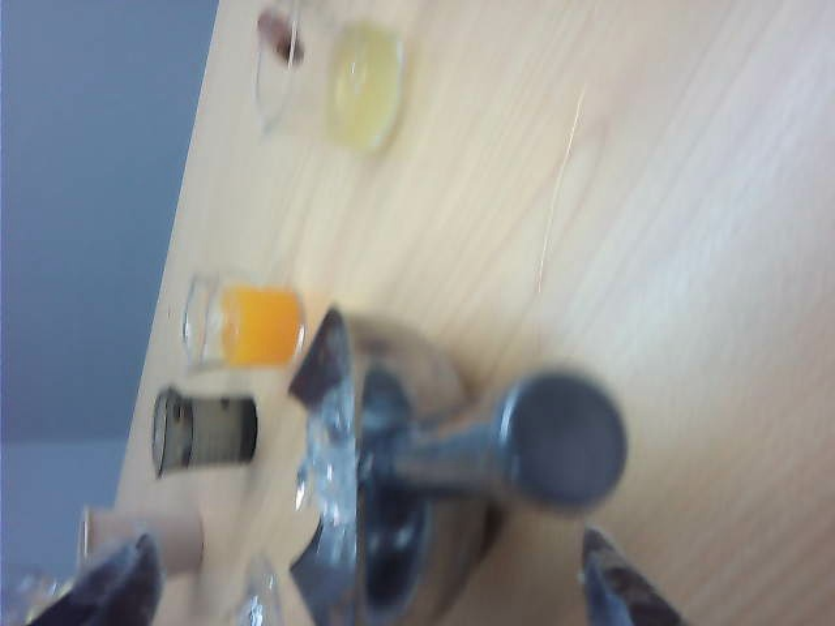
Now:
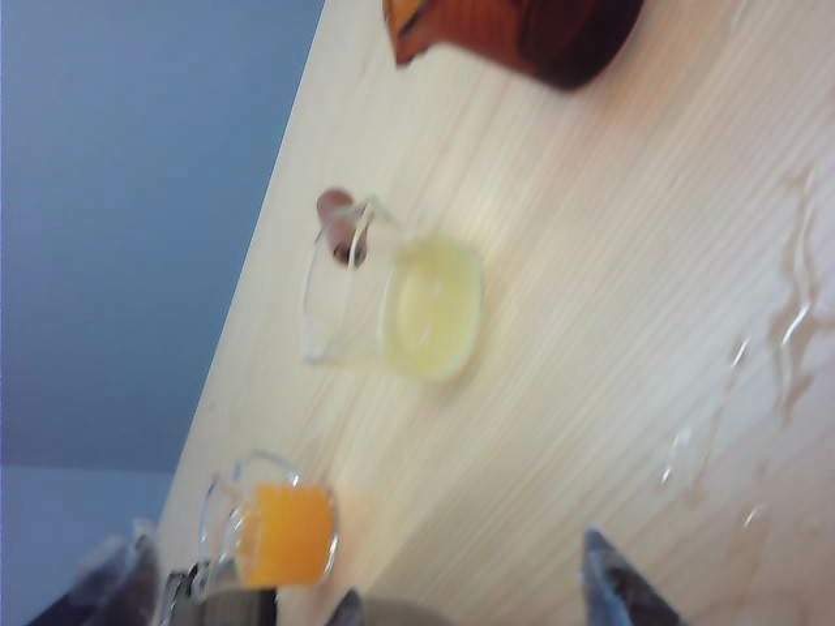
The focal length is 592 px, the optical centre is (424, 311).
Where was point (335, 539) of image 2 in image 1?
[302, 328]
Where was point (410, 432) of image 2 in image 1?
[356, 206]
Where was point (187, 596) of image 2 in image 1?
[174, 412]
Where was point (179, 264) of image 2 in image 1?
[112, 213]
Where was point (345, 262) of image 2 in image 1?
[286, 62]
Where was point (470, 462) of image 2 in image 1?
[404, 195]
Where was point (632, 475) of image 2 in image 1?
[513, 126]
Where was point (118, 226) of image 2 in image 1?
[43, 177]
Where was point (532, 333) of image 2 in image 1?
[443, 72]
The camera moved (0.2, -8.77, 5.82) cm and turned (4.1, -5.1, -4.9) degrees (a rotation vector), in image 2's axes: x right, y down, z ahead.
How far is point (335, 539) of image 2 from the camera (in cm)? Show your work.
In image 1: (302, 328)
Lens distortion: small
With the camera's turn undone = (302, 328) rotated by (-4.1, 5.1, 4.9) degrees = (353, 362)
Parallax in y = 362 − 539 = -177 px
Pixels from centre = 362 − 311 = 51 px
Depth = (focal length × move down − pixels from centre × move ahead) ÷ parallax = (592 × (-8.77) − 51 × 5.82) ÷ (-177) = (-5191.84 − 296.82) ÷ (-177) = -5488.66 ÷ (-177) = 31.0 cm
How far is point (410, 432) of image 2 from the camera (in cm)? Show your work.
In image 1: (356, 206)
Lens distortion: small
With the camera's turn undone = (356, 206) rotated by (-4.1, 5.1, 4.9) degrees = (417, 247)
Parallax in y = 247 − 432 = -185 px
Pixels from centre = 247 − 311 = -64 px
Depth = (focal length × move down − pixels from centre × move ahead) ÷ parallax = (592 × (-8.77) − (-64) × 5.82) ÷ (-185) = (-5191.84 − (-372.48)) ÷ (-185) = -4819.36 ÷ (-185) = 26.1 cm
